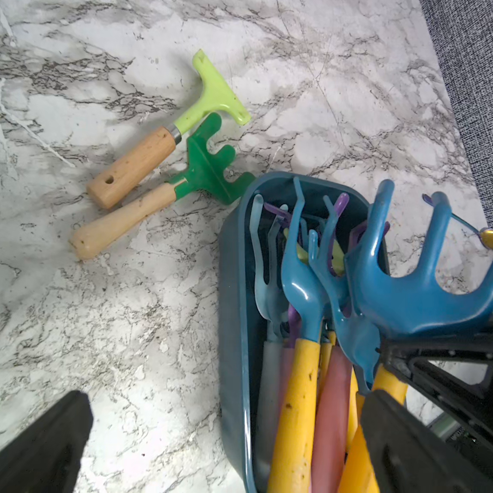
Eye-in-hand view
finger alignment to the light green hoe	0 cm left, 8 cm up.
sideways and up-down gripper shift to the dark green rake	1 cm left, 2 cm up.
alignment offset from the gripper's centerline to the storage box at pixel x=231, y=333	1 cm right, 7 cm down.
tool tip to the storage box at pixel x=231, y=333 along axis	10 cm.
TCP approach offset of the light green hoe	23 cm.
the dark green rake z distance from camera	27 cm.
